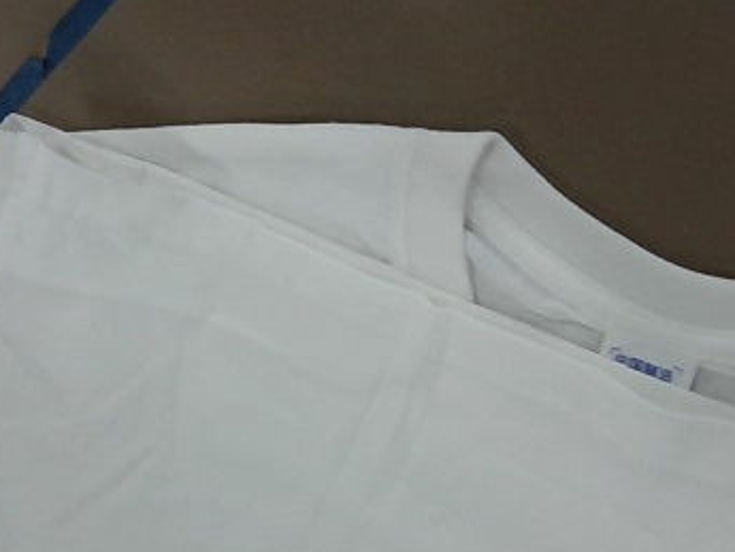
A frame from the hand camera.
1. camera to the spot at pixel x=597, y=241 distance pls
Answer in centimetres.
30.3
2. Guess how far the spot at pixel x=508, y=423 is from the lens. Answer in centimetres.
32.6
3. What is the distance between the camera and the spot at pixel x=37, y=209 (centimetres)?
37.0
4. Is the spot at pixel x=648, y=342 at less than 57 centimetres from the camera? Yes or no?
Yes.
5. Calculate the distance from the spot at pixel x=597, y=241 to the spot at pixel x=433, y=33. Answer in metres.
0.083
